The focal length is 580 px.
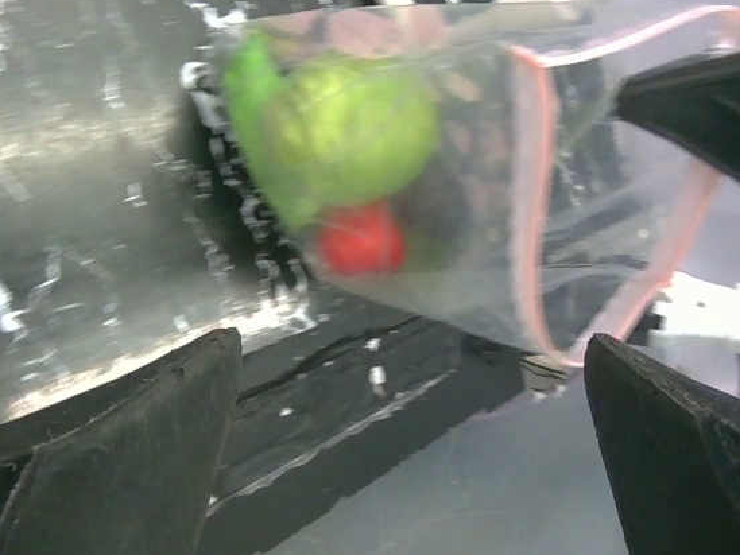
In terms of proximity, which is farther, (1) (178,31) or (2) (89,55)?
(1) (178,31)

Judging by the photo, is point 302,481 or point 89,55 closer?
point 89,55

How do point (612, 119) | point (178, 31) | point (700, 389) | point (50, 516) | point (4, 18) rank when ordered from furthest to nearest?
point (178, 31), point (4, 18), point (612, 119), point (700, 389), point (50, 516)

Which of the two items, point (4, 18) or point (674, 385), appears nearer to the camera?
point (674, 385)

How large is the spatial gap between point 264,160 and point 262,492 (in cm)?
25.3

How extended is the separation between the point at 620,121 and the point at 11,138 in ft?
1.131

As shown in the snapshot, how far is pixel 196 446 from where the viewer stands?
0.414 ft

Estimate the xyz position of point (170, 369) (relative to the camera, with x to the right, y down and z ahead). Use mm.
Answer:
(-38, 18, 117)

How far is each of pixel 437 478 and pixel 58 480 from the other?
0.518m

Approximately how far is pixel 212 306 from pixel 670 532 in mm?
378

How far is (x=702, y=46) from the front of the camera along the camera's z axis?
0.677ft

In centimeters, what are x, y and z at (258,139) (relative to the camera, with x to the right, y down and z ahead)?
(-6.7, -8.4, 36.3)

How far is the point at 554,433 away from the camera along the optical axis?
664mm

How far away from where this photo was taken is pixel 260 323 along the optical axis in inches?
17.97

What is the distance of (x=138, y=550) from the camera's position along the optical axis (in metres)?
0.101

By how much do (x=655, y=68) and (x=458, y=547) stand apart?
0.502 metres

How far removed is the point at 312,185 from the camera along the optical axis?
13.86 inches

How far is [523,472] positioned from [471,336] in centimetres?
17.5

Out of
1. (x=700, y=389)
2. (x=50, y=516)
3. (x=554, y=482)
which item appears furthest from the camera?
(x=554, y=482)

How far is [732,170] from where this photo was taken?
0.728ft

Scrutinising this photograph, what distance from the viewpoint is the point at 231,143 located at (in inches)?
17.42

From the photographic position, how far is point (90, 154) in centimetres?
38.9

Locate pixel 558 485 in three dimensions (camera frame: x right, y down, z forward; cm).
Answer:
(22.3, 24.6, 66.8)
